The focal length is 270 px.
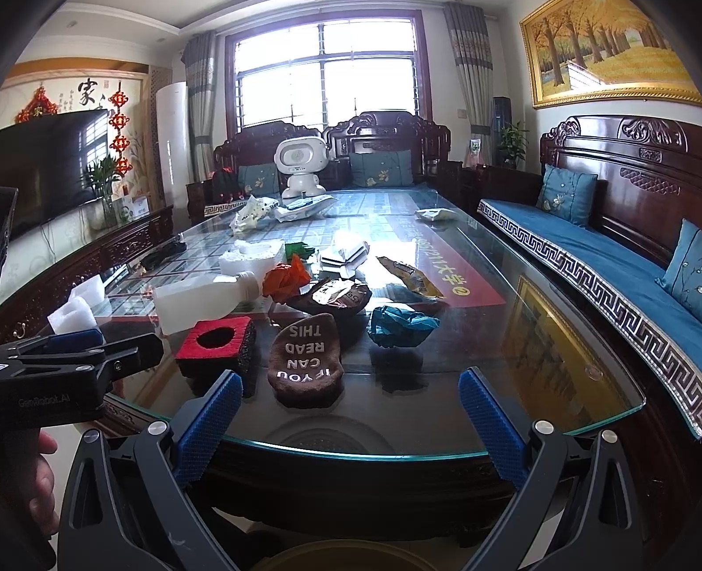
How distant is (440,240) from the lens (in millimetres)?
542

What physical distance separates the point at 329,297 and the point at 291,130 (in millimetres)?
2382

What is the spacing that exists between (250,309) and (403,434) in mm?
245

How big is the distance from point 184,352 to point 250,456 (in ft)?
0.369

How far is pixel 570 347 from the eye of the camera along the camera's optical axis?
219 mm

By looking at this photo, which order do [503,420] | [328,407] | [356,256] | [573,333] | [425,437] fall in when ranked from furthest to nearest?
[356,256] → [573,333] → [328,407] → [425,437] → [503,420]

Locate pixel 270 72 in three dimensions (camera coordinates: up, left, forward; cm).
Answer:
(219.2, 81.8, 205.1)

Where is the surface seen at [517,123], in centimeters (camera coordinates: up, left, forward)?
(130.0, -132.1, 156.2)

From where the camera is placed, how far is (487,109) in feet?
5.960

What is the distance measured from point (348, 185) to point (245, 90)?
1.630 m

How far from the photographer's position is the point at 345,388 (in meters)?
0.211

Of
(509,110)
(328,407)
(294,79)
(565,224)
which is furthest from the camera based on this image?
(294,79)

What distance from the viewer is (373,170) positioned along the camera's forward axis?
210.4 centimetres

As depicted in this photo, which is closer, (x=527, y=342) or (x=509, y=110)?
(x=527, y=342)

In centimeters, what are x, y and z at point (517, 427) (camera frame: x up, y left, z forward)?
(-4.4, -5.3, 6.5)

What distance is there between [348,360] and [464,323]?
0.449 ft

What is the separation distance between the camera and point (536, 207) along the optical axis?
1.428m

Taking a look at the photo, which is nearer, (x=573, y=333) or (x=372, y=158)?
(x=573, y=333)

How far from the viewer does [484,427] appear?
0.082 m

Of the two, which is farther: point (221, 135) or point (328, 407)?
point (221, 135)

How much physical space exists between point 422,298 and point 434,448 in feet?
0.682

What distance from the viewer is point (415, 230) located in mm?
620

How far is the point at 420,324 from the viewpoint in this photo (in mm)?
214
